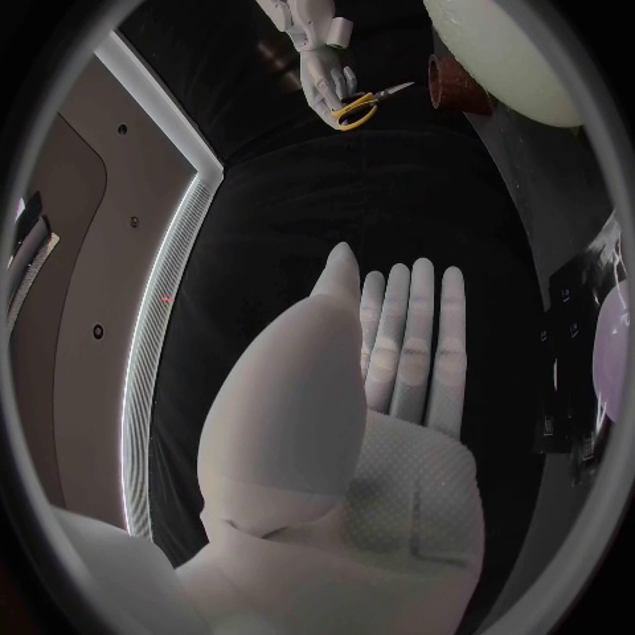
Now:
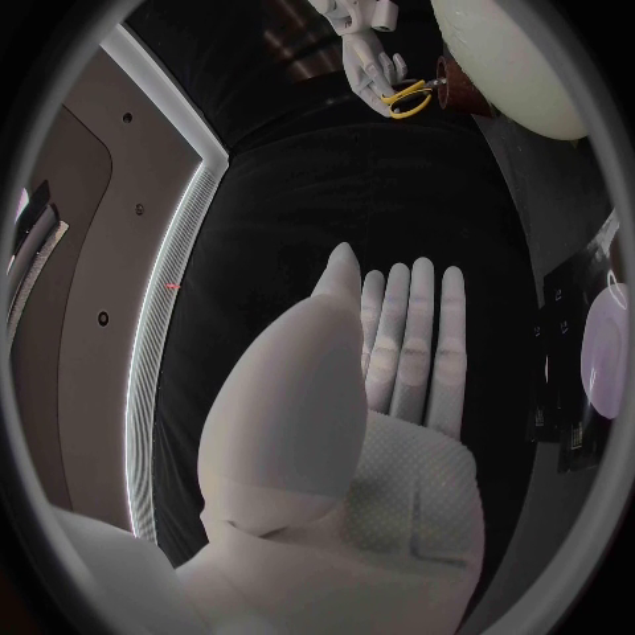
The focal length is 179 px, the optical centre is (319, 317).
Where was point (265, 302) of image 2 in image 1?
[259, 315]
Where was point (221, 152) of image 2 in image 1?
[216, 164]
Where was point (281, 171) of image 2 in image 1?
[274, 182]
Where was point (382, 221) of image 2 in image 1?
[377, 228]
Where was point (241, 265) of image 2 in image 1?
[235, 277]
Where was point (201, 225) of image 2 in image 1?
[196, 238]
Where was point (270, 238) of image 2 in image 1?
[264, 250]
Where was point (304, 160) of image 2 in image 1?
[298, 170]
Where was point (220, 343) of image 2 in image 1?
[215, 357]
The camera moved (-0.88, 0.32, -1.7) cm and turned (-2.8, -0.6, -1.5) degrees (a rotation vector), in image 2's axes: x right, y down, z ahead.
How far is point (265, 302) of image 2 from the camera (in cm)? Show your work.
Match in image 1: (259, 315)
Lens distortion: small
With the camera's turn undone = (259, 315) rotated by (2.8, 0.6, 1.5) degrees = (261, 305)
Parallax in x = 261 - 265 = -4 px, too small to triangulate
Depth by eye ≈ 68.2 cm
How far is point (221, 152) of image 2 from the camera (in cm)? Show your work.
Match in image 1: (216, 164)
Lens distortion: too large to triangulate
Depth by eye ≈ 119.8 cm
